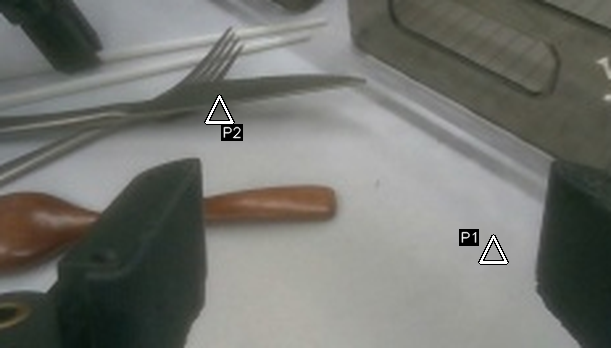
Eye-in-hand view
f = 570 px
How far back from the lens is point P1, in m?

Roughly 0.232 metres

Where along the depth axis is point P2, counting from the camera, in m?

Roughly 0.299 metres

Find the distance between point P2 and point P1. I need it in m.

Roughly 0.153 metres

